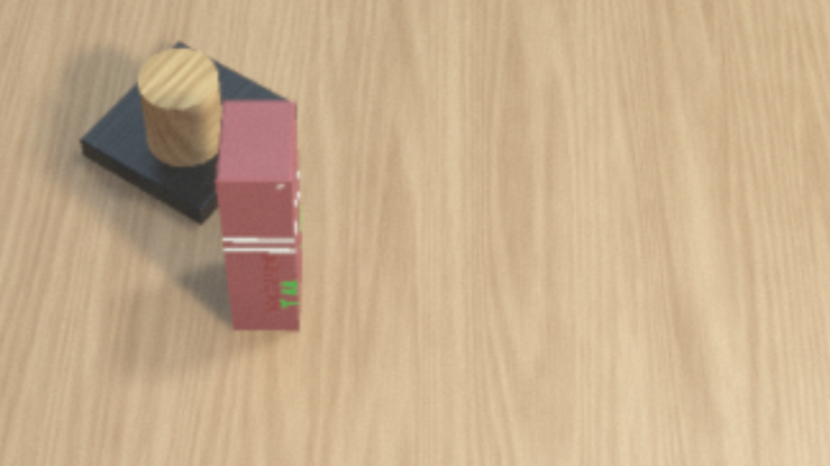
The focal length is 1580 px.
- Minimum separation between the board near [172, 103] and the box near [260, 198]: 1.9 centimeters
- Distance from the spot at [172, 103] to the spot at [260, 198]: 8.4 centimeters
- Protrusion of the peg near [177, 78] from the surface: 3.4 centimeters
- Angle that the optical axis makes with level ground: 56°
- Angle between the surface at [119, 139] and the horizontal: 0°
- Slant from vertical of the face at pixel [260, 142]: 90°
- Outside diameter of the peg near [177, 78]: 2.9 centimeters
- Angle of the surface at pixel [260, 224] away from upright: 0°
